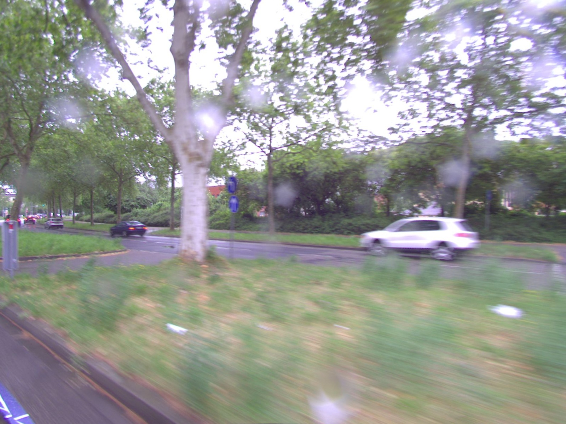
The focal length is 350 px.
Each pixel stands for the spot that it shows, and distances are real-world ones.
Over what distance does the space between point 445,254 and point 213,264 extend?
9147mm

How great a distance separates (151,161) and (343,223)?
21027mm

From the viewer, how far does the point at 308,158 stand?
90.5 feet

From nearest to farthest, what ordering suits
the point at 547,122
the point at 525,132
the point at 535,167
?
the point at 547,122 < the point at 525,132 < the point at 535,167

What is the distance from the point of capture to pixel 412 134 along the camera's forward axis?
1942 cm

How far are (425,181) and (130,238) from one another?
22792mm

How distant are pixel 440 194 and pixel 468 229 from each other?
14.6 m

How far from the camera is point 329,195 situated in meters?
33.4

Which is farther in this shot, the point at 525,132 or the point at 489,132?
the point at 489,132

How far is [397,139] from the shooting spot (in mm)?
19921

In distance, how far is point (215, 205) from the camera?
2013 inches

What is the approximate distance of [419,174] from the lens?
22336mm

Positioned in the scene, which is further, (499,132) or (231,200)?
(499,132)

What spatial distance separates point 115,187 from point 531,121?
45403mm

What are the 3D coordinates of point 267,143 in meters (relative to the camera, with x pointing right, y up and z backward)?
(-1.05, 4.53, -23.81)

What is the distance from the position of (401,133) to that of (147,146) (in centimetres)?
2087

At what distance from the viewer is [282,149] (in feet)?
86.7

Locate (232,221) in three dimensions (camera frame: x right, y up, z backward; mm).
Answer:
(-1742, -317, -11952)

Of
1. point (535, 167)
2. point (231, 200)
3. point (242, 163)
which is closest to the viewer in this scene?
point (231, 200)

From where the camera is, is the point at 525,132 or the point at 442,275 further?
the point at 525,132

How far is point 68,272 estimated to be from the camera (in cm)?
887

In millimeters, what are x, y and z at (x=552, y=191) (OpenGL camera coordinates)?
(16415, 1235, -22028)

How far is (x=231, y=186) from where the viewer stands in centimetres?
1187
